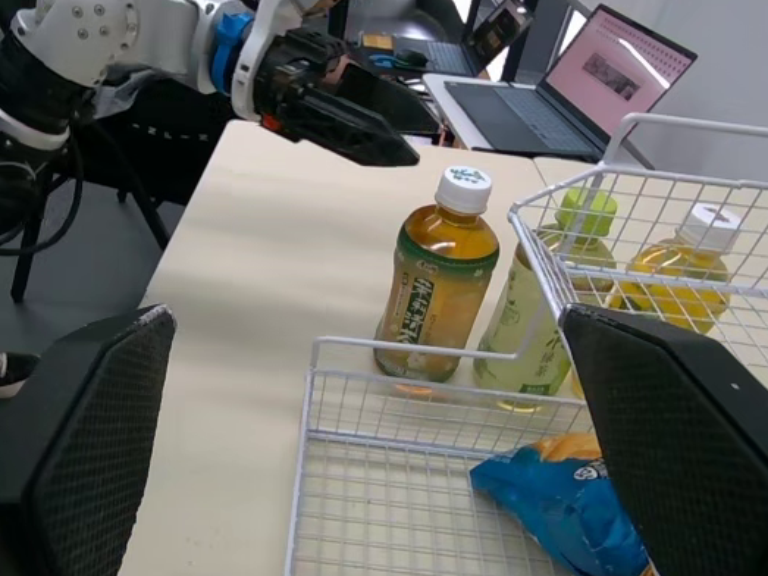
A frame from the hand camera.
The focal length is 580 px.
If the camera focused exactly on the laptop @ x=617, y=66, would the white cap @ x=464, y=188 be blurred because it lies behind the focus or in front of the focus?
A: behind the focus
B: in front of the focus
B: in front of the focus
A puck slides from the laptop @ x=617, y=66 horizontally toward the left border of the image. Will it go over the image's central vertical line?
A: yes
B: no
A: yes
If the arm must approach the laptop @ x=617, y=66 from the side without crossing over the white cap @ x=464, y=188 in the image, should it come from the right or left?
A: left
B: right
B: right
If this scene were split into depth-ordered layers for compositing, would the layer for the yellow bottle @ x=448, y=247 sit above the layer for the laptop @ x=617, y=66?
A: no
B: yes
B: yes
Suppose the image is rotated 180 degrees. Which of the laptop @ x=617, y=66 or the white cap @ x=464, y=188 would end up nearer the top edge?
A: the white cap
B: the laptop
A: the white cap
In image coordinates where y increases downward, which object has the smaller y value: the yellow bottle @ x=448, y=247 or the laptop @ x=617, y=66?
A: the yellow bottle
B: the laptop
B: the laptop
